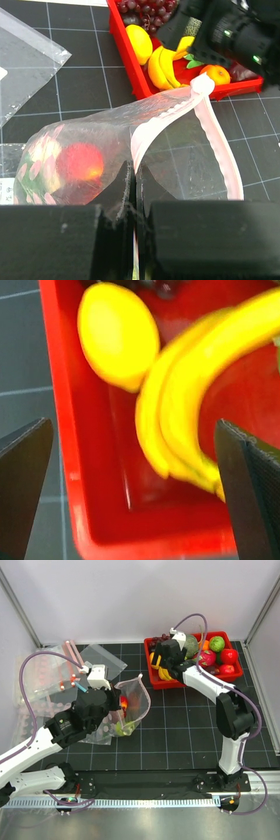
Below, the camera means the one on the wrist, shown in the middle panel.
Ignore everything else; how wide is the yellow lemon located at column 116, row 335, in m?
0.070 metres
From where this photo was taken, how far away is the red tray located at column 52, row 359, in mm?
232 millimetres
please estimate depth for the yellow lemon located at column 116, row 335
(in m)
0.241 metres
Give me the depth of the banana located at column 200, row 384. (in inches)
8.5 inches
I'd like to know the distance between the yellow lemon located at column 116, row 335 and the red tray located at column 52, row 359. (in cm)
5.1 centimetres
